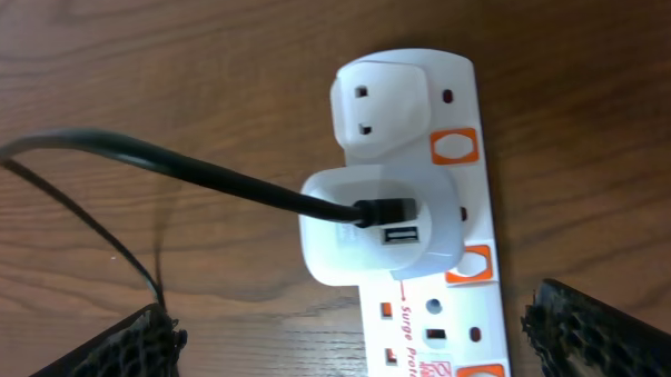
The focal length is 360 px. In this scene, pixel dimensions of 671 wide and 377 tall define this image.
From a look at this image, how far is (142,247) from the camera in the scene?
0.260 meters

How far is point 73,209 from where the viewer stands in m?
0.284

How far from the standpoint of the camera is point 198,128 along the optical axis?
24.3 cm

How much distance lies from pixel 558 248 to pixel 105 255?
0.983ft

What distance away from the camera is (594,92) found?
166 mm

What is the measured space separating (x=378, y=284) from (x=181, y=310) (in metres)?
0.150

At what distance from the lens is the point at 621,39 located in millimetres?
163

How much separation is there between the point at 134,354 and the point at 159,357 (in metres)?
0.012

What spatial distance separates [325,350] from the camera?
8.26 inches

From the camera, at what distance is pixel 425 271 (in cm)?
14.0

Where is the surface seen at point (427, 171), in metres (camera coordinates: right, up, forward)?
(0.036, 0.007, 0.141)

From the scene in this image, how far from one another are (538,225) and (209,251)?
0.194 m

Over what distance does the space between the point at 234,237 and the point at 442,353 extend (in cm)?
14.0

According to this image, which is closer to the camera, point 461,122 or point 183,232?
point 461,122

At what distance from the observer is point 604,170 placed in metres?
0.164

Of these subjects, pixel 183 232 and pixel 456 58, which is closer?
pixel 456 58

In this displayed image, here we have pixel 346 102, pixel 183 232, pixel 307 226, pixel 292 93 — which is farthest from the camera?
pixel 183 232

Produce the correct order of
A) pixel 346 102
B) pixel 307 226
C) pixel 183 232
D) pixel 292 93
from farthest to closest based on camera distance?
pixel 183 232, pixel 292 93, pixel 346 102, pixel 307 226

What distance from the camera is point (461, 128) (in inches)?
6.47

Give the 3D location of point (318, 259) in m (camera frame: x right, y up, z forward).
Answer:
(-0.007, -0.030, 0.152)

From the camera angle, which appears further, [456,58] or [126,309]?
[126,309]

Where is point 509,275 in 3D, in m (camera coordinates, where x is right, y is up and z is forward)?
(0.086, -0.043, 0.177)

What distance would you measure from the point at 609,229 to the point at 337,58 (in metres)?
0.162
